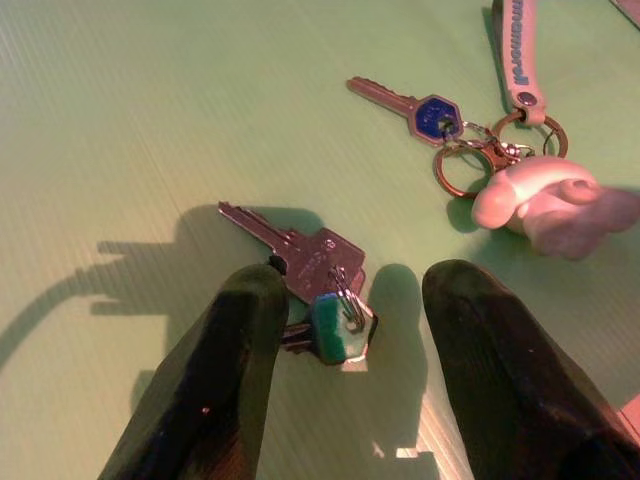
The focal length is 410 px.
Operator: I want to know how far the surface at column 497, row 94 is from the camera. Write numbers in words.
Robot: One hundred seventy-seven millimetres.
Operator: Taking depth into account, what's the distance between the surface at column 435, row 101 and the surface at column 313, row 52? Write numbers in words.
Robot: Fifty-seven millimetres.
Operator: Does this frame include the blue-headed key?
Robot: Yes.
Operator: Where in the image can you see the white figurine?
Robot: column 536, row 195
